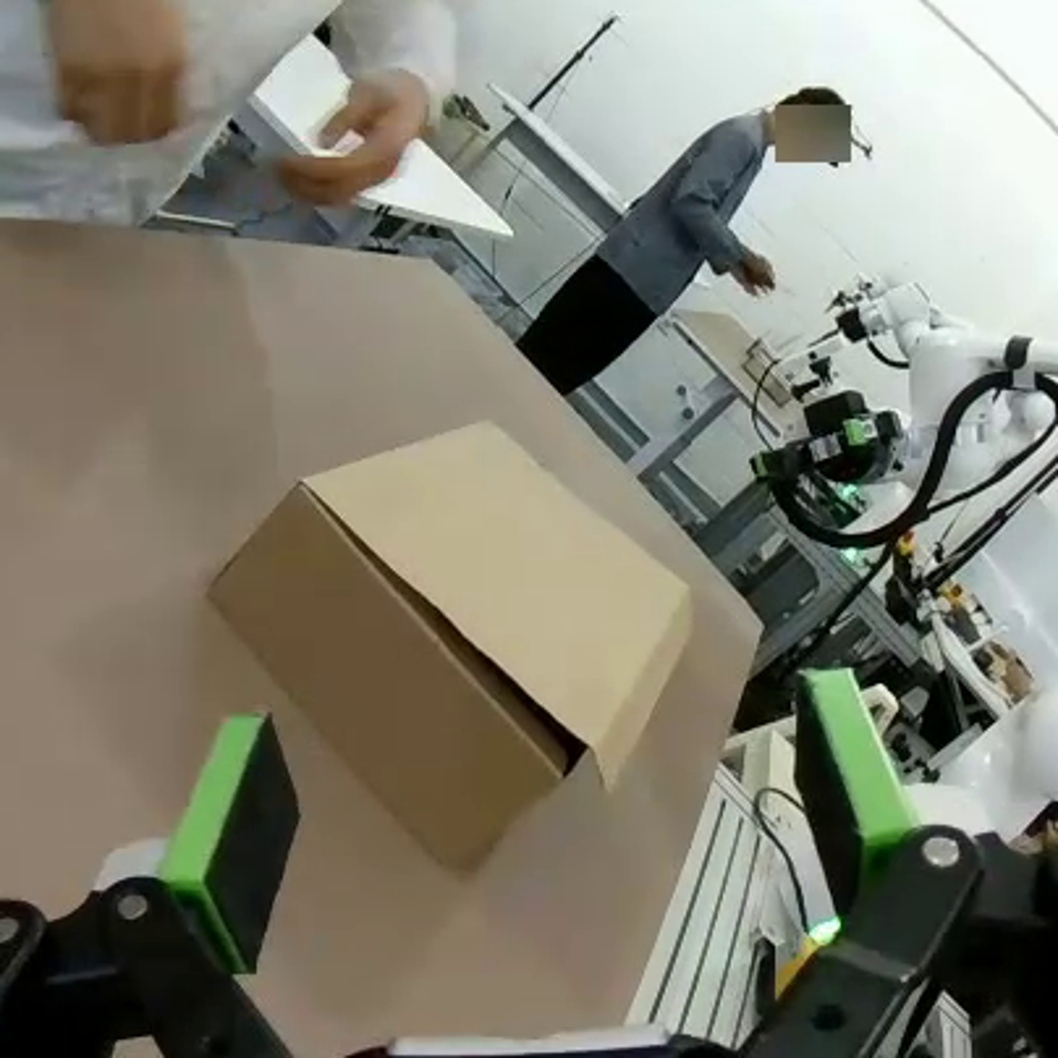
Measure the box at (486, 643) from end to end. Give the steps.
Physical size: about 19.8 cm
Opposite edges: (326, 474), (616, 780)
Apparent size = sqrt((616 - 326)^2 + (780 - 474)^2) = 422 px
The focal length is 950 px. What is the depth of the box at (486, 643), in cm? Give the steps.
Distance from the camera = focal length * physical size / apparent size = 950 * 19.8 / 422 = 44.6 cm
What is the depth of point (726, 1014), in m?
0.694
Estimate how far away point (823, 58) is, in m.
3.920
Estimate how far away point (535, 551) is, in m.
0.529
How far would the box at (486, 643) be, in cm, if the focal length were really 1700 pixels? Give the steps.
Distance from the camera = focal length * physical size / apparent size = 1700 * 19.8 / 422 = 79.8 cm
